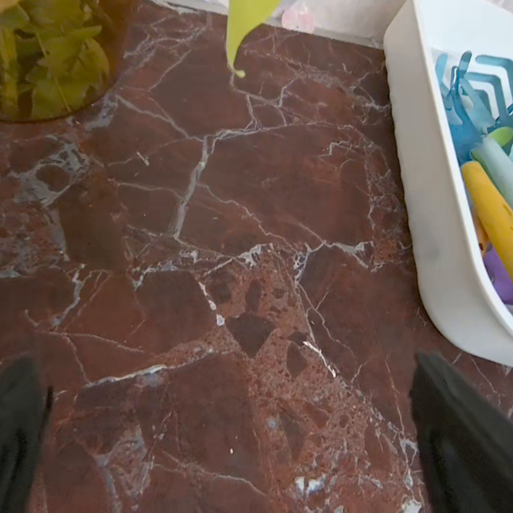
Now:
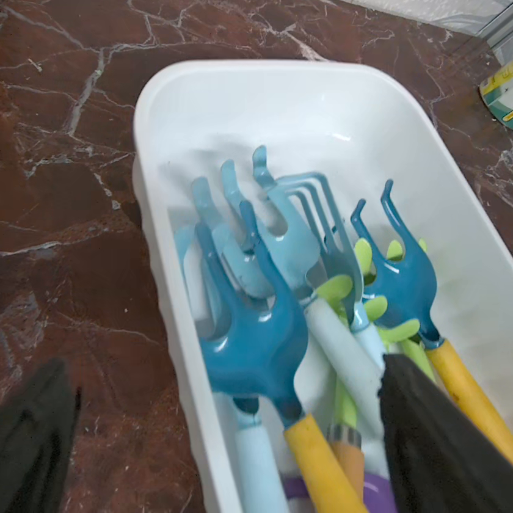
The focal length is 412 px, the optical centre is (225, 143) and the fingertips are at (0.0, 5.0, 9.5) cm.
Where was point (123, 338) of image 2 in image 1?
[229, 486]
